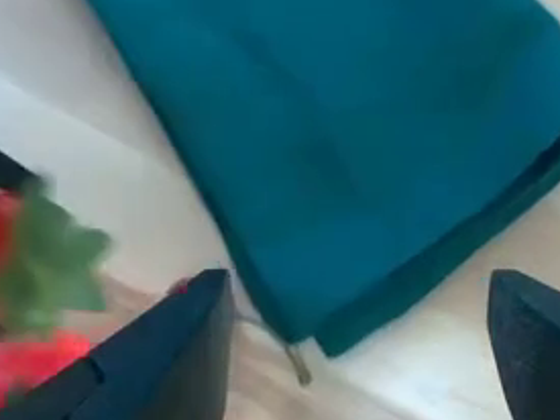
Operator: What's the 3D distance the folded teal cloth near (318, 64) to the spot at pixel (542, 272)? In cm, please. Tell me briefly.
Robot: ~9.3 centimeters
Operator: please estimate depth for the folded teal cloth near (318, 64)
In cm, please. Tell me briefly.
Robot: Roughly 20.8 centimeters.
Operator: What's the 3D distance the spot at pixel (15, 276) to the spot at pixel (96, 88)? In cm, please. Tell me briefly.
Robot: Roughly 10.9 centimeters.
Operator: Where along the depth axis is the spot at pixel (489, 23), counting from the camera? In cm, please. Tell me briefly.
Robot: 19.0 centimeters from the camera.
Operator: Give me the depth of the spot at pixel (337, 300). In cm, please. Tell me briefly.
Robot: I'd estimate 19.3 centimeters.
